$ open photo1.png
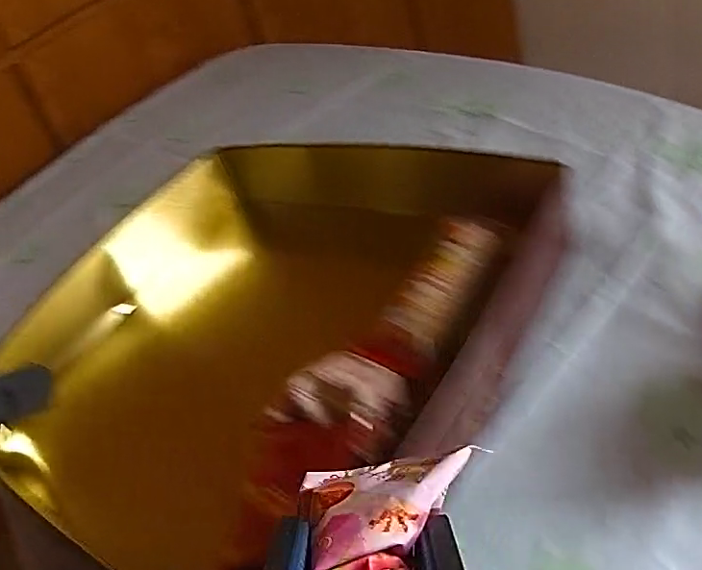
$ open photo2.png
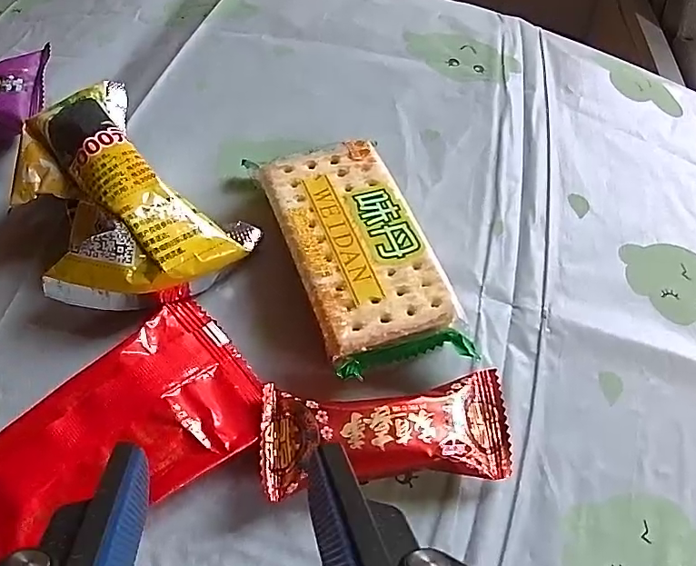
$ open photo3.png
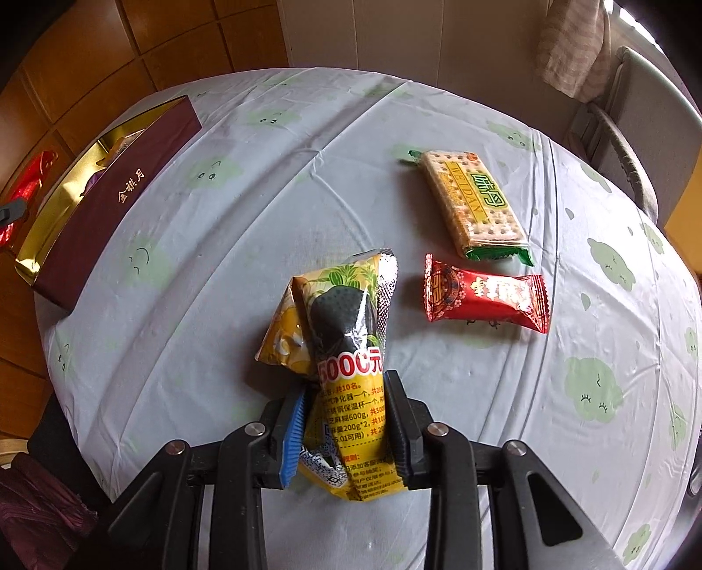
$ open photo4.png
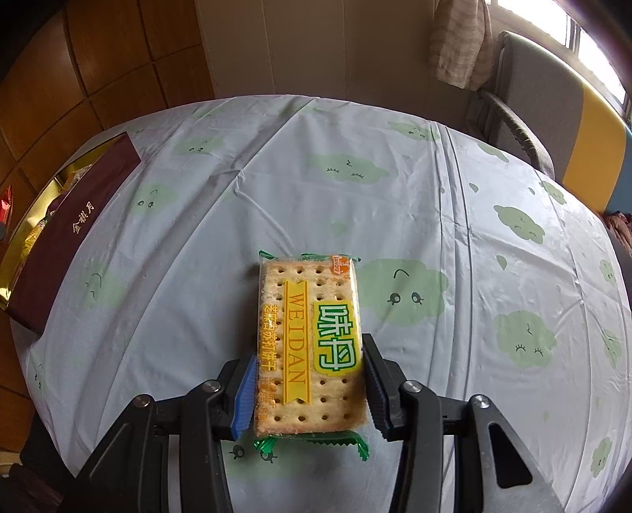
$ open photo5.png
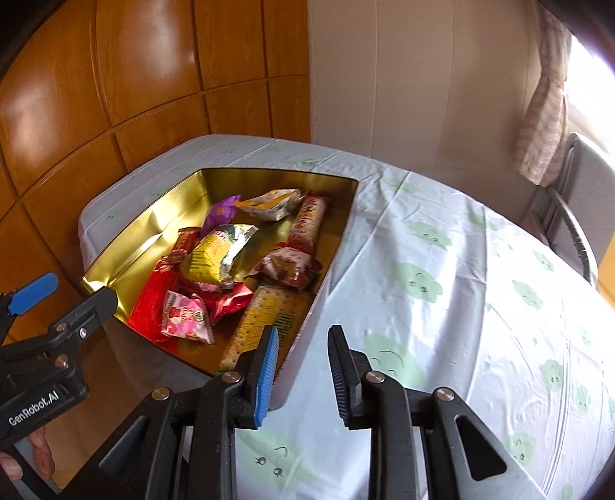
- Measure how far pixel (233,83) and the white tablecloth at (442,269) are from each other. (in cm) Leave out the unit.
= 104.5
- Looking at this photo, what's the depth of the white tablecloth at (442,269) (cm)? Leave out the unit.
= 24.6
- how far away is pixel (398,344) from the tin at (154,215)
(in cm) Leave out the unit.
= 35.7
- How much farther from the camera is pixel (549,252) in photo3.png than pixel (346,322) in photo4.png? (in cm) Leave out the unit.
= 4.2
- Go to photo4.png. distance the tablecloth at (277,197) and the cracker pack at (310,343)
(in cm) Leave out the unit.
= 12.0
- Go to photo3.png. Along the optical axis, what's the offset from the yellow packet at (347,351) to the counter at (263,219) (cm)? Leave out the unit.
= 7.3
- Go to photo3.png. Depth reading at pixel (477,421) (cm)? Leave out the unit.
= 11.3
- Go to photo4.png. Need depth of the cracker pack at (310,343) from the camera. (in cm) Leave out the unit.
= 10.2
